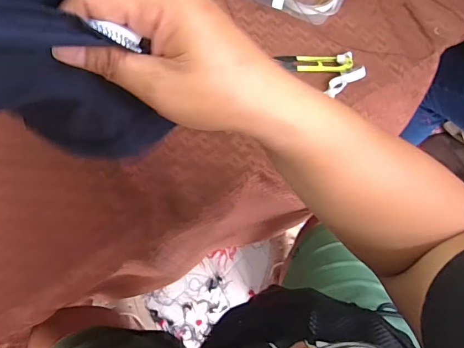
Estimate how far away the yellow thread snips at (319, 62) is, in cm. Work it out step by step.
Endpoints: (280, 65), (354, 61)
Physical size: about 9.3 cm
Size in pixels = sqrt((354 - 280)^2 + (65 - 61)^2) = 74 px
Focal length: about 400 px
Depth = focal length * physical size / size in pixels = 400 * 9.3 / 74 = 50.3 cm
